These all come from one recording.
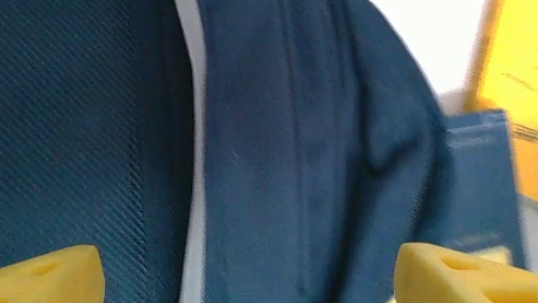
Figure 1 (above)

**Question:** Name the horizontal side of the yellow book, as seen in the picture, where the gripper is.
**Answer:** Left.

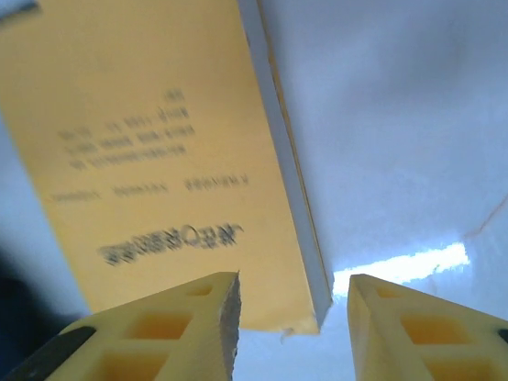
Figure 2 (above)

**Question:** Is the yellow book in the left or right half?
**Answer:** Left.

